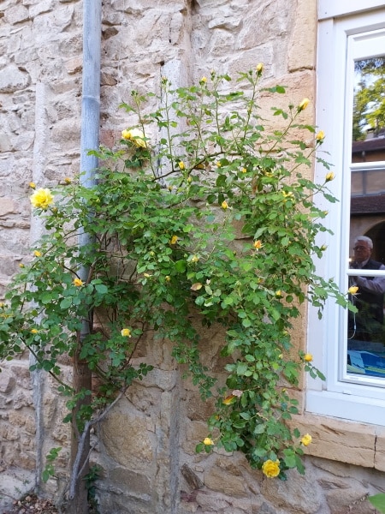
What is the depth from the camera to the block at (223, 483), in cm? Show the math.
Edge pixels: (204, 473), (248, 493)
True span parallel to the image plane ≈ 23.1 cm
Span in pixels = √((248 − 204)² + (493 − 473)²) = 48 px
Focal length ≈ 360 px
Distance from the camera = focal length × true span ÷ span in pixels = 360 × 23.1 ÷ 48 = 173.2 cm
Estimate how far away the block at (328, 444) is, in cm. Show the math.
Edge pixels: (291, 424), (375, 441)
True span parallel to the image plane ≈ 37.4 cm
Span in pixels = √((375 − 291)² + (441 − 424)²) = 86 px
Distance from the camera = focal length × true span ÷ span in pixels = 360 × 37.4 ÷ 86 = 156.6 cm
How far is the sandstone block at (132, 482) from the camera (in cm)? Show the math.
Edge pixels: (109, 475), (150, 488)
True span parallel to the image plane ≈ 23.3 cm
Span in pixels = √((150 − 109)² + (488 − 475)²) = 43 px
Distance from the camera = focal length × true span ÷ span in pixels = 360 × 23.3 ÷ 43 = 195.1 cm
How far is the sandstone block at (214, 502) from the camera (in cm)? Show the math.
Edge pixels: (196, 501), (228, 503)
True span parallel to the image plane ≈ 15.9 cm
Span in pixels = √((228 − 196)² + (503 − 501)²) = 32 px
Distance from the camera = focal length × true span ÷ span in pixels = 360 × 15.9 ÷ 32 = 178.9 cm
